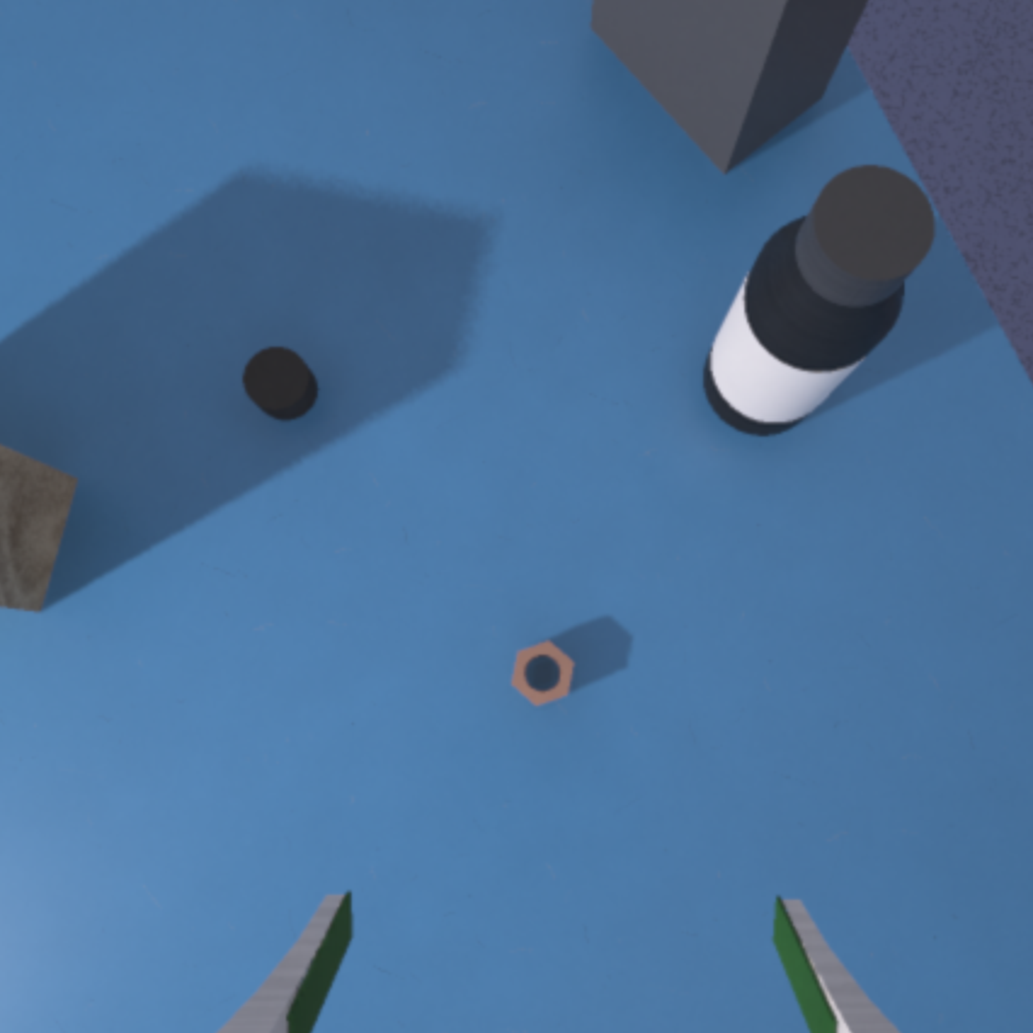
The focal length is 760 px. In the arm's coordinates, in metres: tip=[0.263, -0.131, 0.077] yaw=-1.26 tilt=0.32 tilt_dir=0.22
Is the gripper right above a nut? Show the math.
Nut: at (537, 653)
Where the gripper would land: (551, 784)
Gap right in the image ≈ -0.006 m
Gap up in the image ≈ 0.045 m
Image right, in the arm's axes = (cos(yaw), sin(yaw)) = (cos(-1.26), sin(-1.26)) = (0.306, -0.952)
Image up, in the arm's axes = (-sin(yaw), cos(yaw)) = (0.952, 0.306)
Move = gap right · image right + gap up · image up = -0.006 · (0.306, -0.952) + 0.045 · (0.952, 0.306) = (0.041, 0.019) m
Target = tip + move = (0.263, -0.131) + (0.041, 0.019) = (0.304, -0.112) m
Distance to move = √(0.041² + 0.019²) = 0.045 m
Lined up (within 0.02 m)? 0.045 ≥ 0.02, so no
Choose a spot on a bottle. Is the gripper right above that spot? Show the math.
Bottle: at (818, 299)
Where the gripper would land: (551, 784)
Gap right in the image ≈ 0.067 m
Gap up in the image ≈ 0.135 m
Image right, in the arm's axes = (cos(yaw), sin(yaw)) = (cos(-1.26), sin(-1.26)) = (0.306, -0.952)
Image up, in the arm's axes = (-sin(yaw), cos(yaw)) = (0.952, 0.306)
Move = gap right · image right + gap up · image up = 0.067 · (0.306, -0.952) + 0.135 · (0.952, 0.306) = (0.149, -0.022) m
Target = tip + move = (0.263, -0.131) + (0.149, -0.022) = (0.412, -0.153) m
Distance to move = √(0.149² + (-0.022)²) = 0.151 m
Lined up (within 0.02 m)? 0.151 ≥ 0.02, so no
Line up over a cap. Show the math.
Cap: at (280, 384)
Where the gripper would land: (551, 784)
Gap right in the image ≈ -0.095 m
Gap up in the image ≈ 0.138 m
Image right, in the arm's axes = (cos(yaw), sin(yaw)) = (cos(-1.26), sin(-1.26)) = (0.306, -0.952)
Image up, in the arm's axes = (-sin(yaw), cos(yaw)) = (0.952, 0.306)
Move = gap right · image right + gap up · image up = -0.095 · (0.306, -0.952) + 0.138 · (0.952, 0.306) = (0.102, 0.133) m
Target = tip + move = (0.263, -0.131) + (0.102, 0.133) = (0.365, 0.002) m
Distance to move = √(0.102² + 0.133²) = 0.168 m
Lined up before the move (within 0.02 m)? 0.168 ≥ 0.02, so no
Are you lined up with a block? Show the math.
Block: at (735, 13)
Where the gripper would land: (551, 784)
Gap right in the image ≈ 0.054 m
Gap up in the image ≈ 0.240 m
Image right, in the arm's axes = (cos(yaw), sin(yaw)) = (cos(-1.26), sin(-1.26)) = (0.306, -0.952)
Image up, in the arm's axes = (-sin(yaw), cos(yaw)) = (0.952, 0.306)
Move = gap right · image right + gap up · image up = 0.054 · (0.306, -0.952) + 0.240 · (0.952, 0.306) = (0.245, 0.022) m
Target = tip + move = (0.263, -0.131) + (0.245, 0.022) = (0.508, -0.109) m
Distance to move = √(0.245² + 0.022²) = 0.246 m
Lined up (within 0.02 m)? 0.246 ≥ 0.02, so no
